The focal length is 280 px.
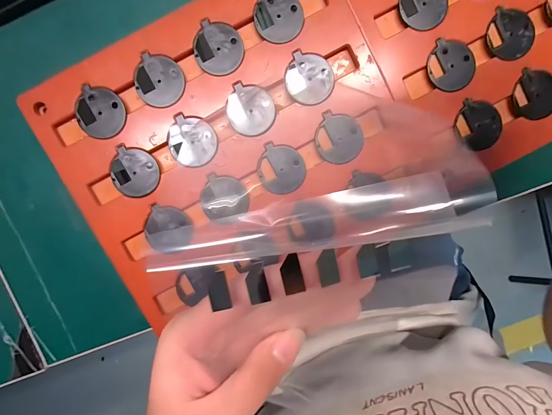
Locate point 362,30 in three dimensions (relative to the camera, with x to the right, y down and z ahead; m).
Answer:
(0.052, -0.107, 0.171)

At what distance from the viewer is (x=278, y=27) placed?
0.168 meters

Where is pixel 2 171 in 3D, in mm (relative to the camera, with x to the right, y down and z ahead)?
(-176, -23, 180)

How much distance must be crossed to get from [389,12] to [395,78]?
0.137 feet

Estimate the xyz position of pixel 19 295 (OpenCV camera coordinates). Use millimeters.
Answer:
(-170, 58, 186)

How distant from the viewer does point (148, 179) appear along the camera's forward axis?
0.570 feet

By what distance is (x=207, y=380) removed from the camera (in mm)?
123

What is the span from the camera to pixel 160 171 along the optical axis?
0.175 meters

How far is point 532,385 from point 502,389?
0.017 meters

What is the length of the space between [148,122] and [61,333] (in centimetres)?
15.4

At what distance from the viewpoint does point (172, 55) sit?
16.8cm

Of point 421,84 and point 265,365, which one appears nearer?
point 265,365

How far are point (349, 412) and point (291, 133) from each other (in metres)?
0.171

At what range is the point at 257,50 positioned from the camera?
6.65 inches

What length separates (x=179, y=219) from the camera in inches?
6.96

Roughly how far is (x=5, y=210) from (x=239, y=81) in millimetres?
170

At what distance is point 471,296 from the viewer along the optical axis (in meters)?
0.319

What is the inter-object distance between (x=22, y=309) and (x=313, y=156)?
8.52 inches

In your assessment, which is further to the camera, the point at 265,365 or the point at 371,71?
the point at 371,71

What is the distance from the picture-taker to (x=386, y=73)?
0.173 m

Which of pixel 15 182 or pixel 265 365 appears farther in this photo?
pixel 15 182
